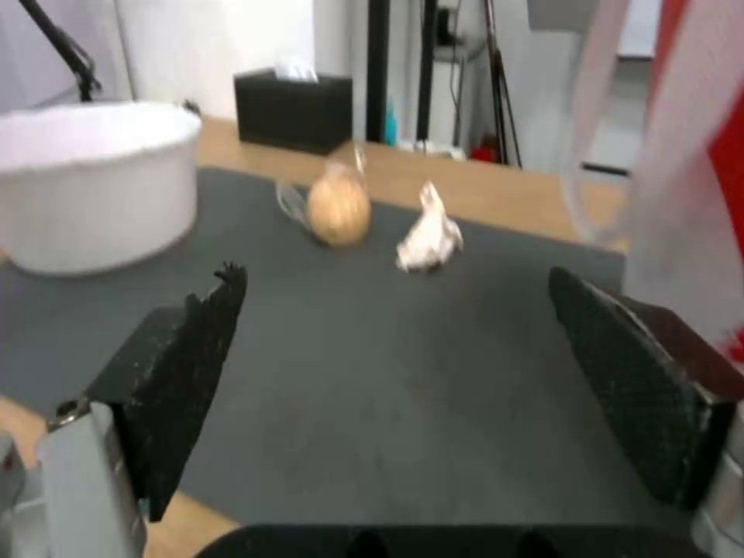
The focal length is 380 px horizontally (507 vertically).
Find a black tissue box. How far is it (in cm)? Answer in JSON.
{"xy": [294, 109], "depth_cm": 70.3}
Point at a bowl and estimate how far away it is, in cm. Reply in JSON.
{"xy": [94, 187], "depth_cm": 34.9}
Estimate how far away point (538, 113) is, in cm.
267.8
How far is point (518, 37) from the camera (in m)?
2.55
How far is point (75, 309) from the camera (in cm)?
35.3
